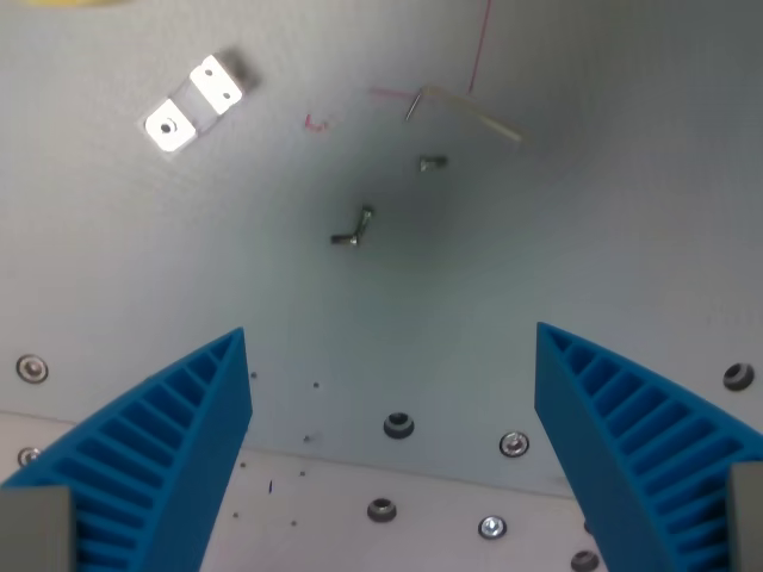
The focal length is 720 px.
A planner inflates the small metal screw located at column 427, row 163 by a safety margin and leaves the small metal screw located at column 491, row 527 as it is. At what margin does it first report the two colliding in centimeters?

22 centimetres

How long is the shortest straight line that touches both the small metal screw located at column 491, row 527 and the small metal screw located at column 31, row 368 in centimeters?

27 centimetres

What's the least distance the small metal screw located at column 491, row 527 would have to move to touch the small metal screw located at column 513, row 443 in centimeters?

4 centimetres

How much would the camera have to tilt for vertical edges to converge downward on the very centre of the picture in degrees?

21 deg

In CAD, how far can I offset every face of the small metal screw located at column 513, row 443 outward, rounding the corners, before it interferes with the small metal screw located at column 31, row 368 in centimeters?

26 centimetres

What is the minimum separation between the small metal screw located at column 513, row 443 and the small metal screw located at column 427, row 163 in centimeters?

16 centimetres

